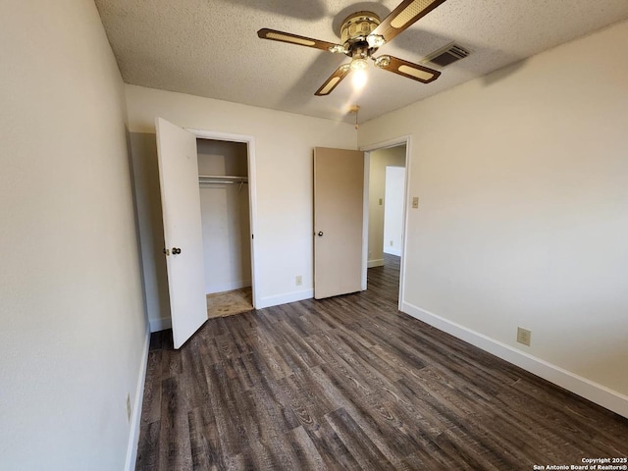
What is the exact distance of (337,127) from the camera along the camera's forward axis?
3.47 meters

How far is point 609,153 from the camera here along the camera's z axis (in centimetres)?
160

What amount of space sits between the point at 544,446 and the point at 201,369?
228cm

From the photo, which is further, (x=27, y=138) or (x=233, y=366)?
(x=233, y=366)

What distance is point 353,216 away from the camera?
3533mm

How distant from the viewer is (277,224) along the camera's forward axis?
319 centimetres

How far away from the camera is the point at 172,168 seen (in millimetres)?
2219

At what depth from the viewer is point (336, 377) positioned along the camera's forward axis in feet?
6.47

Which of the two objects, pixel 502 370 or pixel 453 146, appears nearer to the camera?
pixel 502 370

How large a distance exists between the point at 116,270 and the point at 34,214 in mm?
927

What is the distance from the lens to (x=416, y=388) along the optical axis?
1.85 metres

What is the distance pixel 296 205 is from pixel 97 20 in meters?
2.26

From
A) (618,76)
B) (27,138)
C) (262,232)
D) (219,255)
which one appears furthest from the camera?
(219,255)

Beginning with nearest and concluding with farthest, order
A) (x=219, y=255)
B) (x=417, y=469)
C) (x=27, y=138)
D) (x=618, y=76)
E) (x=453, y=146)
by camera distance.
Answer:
(x=27, y=138)
(x=417, y=469)
(x=618, y=76)
(x=453, y=146)
(x=219, y=255)

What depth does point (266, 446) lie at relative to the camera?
1.42 m

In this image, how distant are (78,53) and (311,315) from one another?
2754mm

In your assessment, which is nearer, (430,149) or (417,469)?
(417,469)

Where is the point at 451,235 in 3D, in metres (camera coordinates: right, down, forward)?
(1.36, 0.00, 2.50)

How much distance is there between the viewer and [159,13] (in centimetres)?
148

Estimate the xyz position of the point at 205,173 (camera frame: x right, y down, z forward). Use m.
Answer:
(-1.50, -0.86, 3.52)

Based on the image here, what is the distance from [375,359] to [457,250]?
4.24ft

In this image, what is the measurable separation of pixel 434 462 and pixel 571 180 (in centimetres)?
199

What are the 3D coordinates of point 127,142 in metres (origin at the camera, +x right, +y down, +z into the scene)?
(-1.62, -0.80, 2.20)
